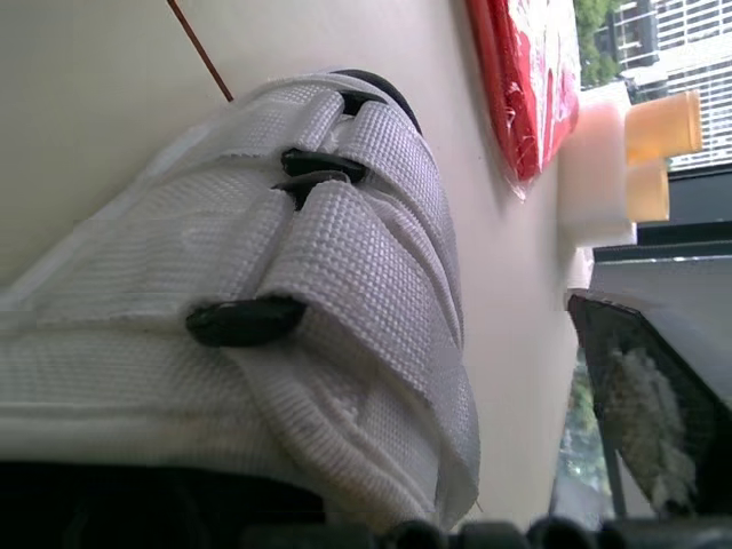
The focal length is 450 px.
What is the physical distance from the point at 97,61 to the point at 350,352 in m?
0.08

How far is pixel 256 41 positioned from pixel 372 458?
0.408 ft

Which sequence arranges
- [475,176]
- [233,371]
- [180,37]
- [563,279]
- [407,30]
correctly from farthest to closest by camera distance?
1. [563,279]
2. [475,176]
3. [407,30]
4. [180,37]
5. [233,371]

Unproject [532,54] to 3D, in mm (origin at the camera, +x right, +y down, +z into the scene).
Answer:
(113, -155, 300)

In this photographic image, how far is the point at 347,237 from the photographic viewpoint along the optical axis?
2.57 inches

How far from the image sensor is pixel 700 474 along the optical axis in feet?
0.21

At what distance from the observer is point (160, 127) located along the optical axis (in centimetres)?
10.1

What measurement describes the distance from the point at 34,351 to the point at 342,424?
45 mm

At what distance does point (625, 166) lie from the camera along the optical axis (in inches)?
19.36

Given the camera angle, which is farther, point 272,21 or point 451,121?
point 451,121

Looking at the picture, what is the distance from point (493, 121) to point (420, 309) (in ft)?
0.91

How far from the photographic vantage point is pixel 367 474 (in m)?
0.06

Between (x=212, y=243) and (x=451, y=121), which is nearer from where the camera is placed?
(x=212, y=243)

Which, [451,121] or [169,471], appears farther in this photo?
[451,121]

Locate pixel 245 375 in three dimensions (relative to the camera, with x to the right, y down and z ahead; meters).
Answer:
(-0.016, 0.013, 0.059)

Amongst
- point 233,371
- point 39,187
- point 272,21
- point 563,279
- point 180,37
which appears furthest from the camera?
point 563,279

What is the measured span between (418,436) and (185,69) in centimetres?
9.9

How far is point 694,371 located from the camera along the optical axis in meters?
0.06

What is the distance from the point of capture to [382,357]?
0.06 metres

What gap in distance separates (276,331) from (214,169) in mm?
39

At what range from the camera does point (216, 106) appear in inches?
4.46

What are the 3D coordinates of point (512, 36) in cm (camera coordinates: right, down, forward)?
(9.2, -15.5, 27.7)

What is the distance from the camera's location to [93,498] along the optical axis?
0.06 metres
